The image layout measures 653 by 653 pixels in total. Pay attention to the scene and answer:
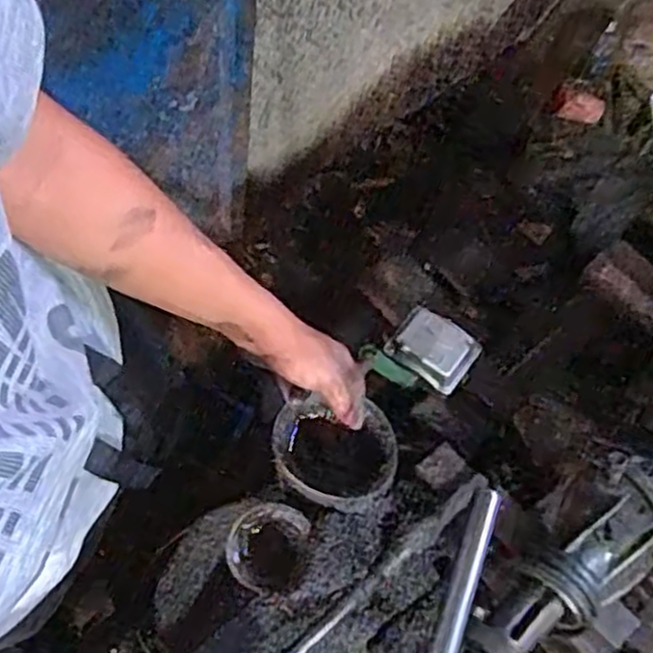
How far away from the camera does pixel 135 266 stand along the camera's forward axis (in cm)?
47.8

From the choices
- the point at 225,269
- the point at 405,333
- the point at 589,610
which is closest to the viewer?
the point at 225,269

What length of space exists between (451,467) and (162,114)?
64.2 centimetres

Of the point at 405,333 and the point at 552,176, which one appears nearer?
the point at 405,333

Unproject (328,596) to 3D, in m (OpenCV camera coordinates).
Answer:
(-0.001, 0.245, 0.642)

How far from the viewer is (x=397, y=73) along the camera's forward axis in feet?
4.816

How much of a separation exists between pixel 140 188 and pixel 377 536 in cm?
39.1

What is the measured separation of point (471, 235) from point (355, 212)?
0.255 meters

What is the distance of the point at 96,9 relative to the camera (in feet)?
2.589

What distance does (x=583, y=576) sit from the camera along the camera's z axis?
24.32 inches

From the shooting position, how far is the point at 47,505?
0.408 meters

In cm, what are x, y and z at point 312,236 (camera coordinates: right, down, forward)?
(-4.1, -19.9, 162.5)

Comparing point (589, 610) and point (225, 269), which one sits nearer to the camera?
point (225, 269)

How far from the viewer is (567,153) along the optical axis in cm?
166.6

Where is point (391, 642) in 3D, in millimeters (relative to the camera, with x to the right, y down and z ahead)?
(64, 330, 743)

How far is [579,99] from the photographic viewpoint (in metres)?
1.685

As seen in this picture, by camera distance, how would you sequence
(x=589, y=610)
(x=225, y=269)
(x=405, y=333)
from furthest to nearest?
(x=405, y=333) → (x=589, y=610) → (x=225, y=269)

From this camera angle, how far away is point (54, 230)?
0.428 metres

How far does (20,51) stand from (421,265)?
105.3 centimetres

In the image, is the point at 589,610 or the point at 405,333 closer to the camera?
the point at 589,610

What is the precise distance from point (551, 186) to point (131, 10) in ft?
3.399

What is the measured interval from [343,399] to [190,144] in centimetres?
66.2

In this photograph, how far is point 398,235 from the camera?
63.41 inches
